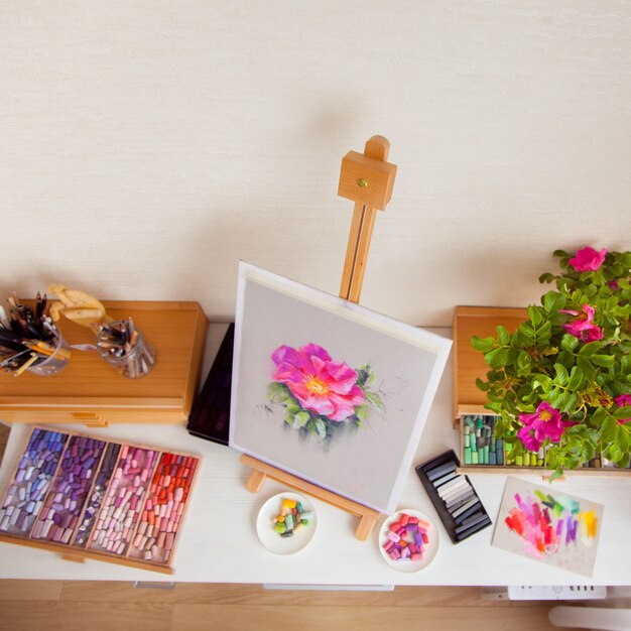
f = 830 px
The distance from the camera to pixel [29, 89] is 128.5 centimeters.
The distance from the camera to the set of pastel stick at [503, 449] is 172.4 centimeters.
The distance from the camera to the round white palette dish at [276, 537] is 169.3 centimeters.
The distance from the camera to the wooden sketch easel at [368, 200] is 126.9 centimeters.
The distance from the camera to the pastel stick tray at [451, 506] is 170.3 centimeters.
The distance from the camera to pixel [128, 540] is 169.1 centimeters.
